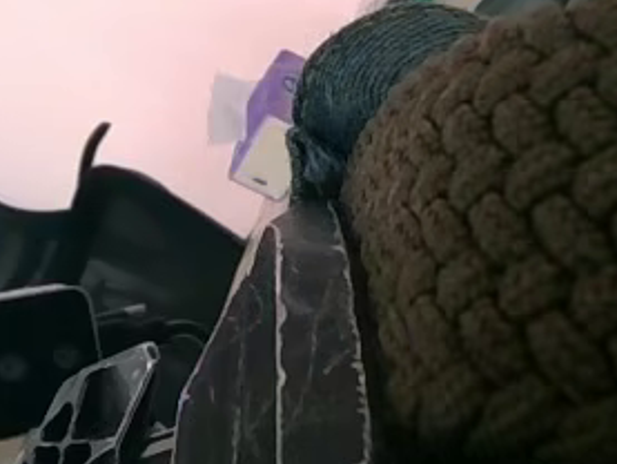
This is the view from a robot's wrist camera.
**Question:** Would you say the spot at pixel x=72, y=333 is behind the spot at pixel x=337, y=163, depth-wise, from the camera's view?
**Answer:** yes

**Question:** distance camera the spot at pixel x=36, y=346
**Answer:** roughly 26.2 centimeters

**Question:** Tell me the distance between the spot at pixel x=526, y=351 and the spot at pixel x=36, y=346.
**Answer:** roughly 22.6 centimeters

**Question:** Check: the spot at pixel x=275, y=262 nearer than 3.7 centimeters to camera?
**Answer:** no

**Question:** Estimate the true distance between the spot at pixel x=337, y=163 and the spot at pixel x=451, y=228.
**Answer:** roughly 3.1 centimeters

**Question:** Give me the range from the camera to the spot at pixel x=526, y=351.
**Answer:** roughly 5.9 centimeters

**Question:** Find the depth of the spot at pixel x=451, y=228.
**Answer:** roughly 6.3 centimeters

